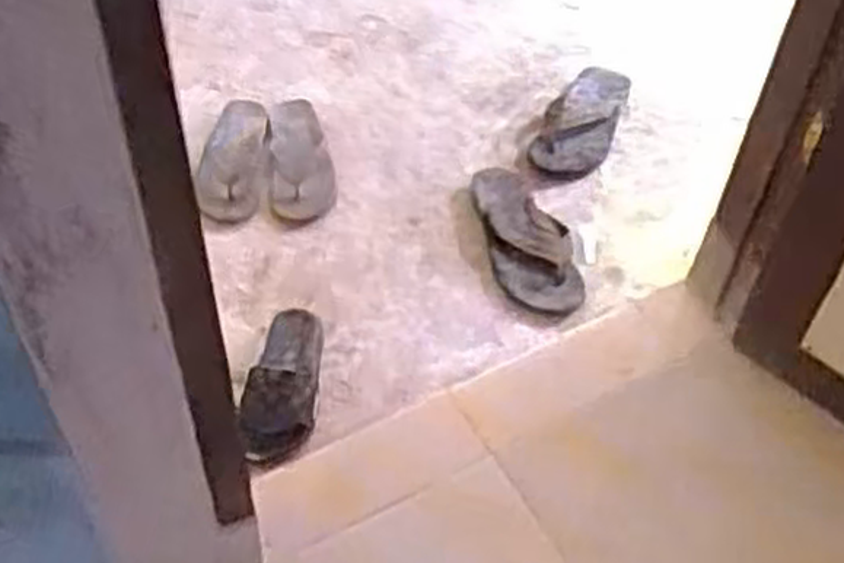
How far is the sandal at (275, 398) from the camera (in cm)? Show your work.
Opposite edges: (289, 309), (270, 467)
Real size ≈ 21.2 cm
Apparent size = √((289 - 270)² + (467 - 309)²) = 159 px
Focal length ≈ 1080 px
Distance = focal length × real size / apparent size = 1080 × 21.2 / 159 = 144.0 cm
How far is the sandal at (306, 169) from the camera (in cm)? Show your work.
Opposite edges: (301, 98), (300, 225)
Real size ≈ 20.5 cm
Apparent size = √((301 - 300)² + (225 - 98)²) = 127 px
Distance = focal length × real size / apparent size = 1080 × 20.5 / 127 = 174.3 cm
